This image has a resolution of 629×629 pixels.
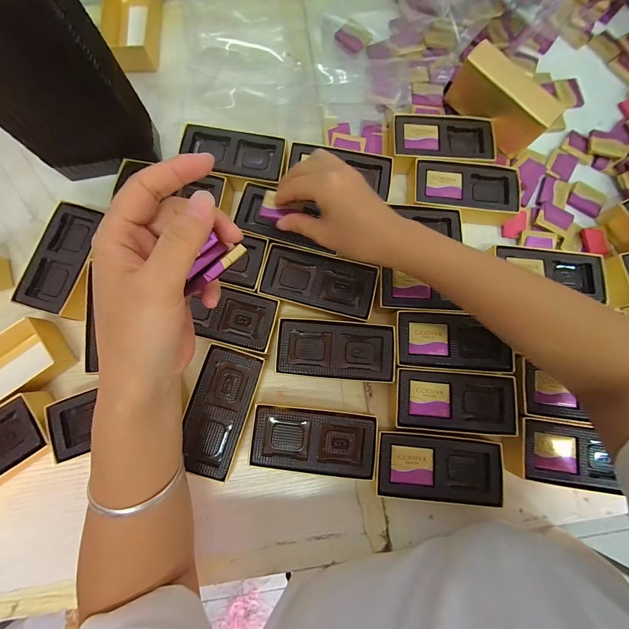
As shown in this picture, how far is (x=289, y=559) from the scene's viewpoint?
27.4cm

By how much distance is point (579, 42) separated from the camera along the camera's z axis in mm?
393

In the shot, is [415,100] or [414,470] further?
[415,100]

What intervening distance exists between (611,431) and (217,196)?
0.398 meters

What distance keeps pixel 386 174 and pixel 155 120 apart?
0.289m

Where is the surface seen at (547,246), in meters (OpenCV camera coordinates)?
(0.265, -0.077, 0.329)

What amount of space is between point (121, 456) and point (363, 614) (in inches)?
7.63

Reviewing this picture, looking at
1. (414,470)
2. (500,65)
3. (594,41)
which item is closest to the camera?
(414,470)

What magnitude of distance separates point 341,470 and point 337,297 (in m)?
0.164

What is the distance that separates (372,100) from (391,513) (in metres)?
0.470

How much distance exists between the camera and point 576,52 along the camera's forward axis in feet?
1.280

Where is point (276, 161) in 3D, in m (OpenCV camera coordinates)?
(-0.042, -0.169, 0.320)

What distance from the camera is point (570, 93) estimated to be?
376 mm

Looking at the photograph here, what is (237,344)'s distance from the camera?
284 mm

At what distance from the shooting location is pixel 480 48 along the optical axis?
0.307 metres

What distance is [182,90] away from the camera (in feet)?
1.192

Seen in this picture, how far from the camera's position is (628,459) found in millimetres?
186

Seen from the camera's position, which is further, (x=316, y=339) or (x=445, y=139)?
(x=445, y=139)

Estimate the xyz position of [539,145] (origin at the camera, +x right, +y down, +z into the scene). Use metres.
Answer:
(0.287, -0.215, 0.370)

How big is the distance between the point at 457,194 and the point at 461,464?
0.901 feet

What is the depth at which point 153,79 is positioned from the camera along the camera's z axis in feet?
1.201

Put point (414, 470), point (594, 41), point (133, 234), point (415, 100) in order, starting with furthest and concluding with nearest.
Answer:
point (594, 41) → point (415, 100) → point (414, 470) → point (133, 234)
